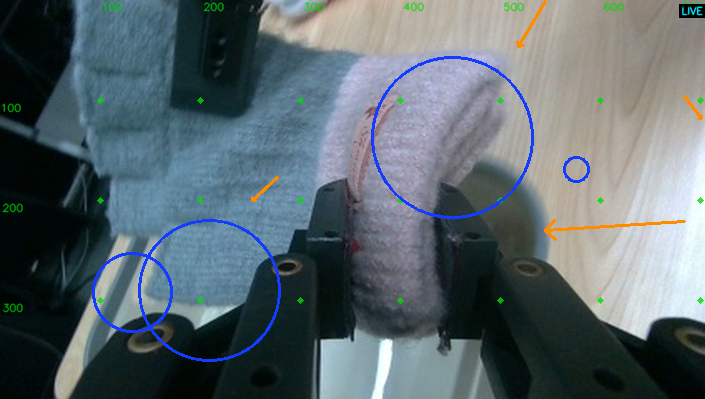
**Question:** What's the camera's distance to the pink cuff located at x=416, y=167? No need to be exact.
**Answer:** Around 9 cm.

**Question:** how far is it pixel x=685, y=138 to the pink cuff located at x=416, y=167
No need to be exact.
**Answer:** Around 21 cm.

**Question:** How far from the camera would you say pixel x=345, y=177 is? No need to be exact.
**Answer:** Around 11 cm.

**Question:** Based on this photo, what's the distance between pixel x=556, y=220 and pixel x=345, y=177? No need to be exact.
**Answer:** Around 17 cm.

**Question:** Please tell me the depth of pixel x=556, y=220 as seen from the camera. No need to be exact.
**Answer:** Around 22 cm.

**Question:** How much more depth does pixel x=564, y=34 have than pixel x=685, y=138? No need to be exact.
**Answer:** Around 5 cm.

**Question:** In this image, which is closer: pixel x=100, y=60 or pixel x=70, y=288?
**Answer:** Pixel x=100, y=60.

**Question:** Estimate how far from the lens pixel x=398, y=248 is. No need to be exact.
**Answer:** Around 9 cm.

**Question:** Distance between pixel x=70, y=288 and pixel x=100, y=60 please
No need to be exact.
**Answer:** Around 178 cm.

